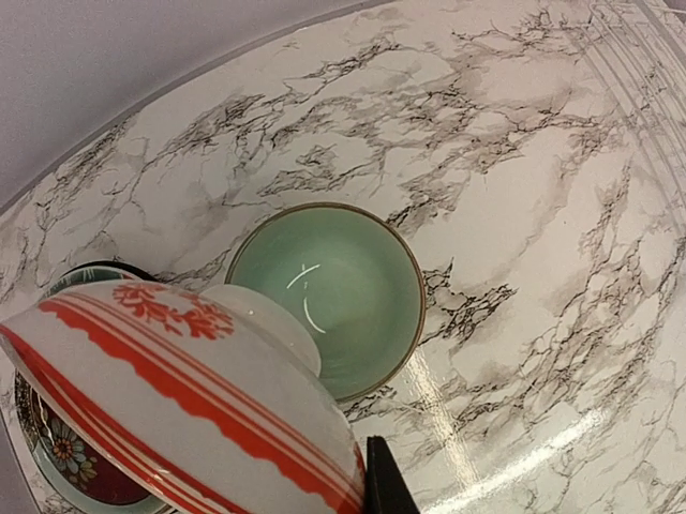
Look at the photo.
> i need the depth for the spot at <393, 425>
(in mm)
250
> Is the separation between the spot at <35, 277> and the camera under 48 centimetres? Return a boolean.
True
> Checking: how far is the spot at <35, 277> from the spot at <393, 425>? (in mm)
383
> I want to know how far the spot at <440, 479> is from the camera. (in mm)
241
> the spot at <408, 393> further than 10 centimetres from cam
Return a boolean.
True
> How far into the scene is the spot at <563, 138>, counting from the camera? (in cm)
28.6
